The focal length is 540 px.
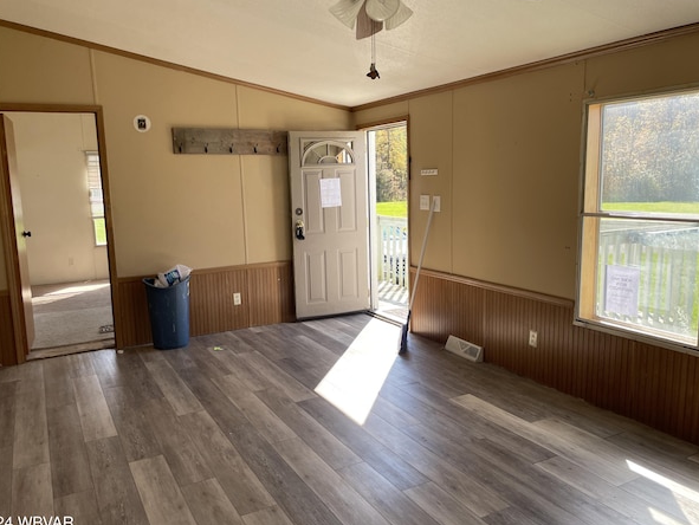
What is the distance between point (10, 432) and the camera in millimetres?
3271

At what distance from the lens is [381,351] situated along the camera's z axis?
4641 millimetres

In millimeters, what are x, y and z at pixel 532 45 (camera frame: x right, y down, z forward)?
(1142, -1352, 3383)

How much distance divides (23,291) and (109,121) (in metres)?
1.67

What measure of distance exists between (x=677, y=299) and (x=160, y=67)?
4.44 metres

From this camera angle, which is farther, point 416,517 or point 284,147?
point 284,147

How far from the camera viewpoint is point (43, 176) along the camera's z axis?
7.92m

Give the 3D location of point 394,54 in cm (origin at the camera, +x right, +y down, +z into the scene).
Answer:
(32, -150, 391)

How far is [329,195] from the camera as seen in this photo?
5618 mm

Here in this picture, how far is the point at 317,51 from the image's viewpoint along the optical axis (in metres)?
4.07

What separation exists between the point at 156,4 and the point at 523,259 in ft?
10.0

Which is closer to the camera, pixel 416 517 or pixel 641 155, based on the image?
pixel 416 517

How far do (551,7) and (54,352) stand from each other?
470cm

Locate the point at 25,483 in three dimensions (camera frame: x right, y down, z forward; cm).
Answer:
(-164, 111, 270)

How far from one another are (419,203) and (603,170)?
188cm

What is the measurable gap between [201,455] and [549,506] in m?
1.78

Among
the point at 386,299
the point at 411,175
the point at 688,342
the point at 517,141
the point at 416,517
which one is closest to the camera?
the point at 416,517

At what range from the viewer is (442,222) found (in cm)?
477

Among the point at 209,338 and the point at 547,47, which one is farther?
the point at 209,338

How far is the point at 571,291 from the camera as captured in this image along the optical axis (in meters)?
3.59

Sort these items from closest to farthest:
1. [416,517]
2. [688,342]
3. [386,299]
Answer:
[416,517] → [688,342] → [386,299]

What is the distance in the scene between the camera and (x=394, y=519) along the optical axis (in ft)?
7.71

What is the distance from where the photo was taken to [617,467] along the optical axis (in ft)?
8.99
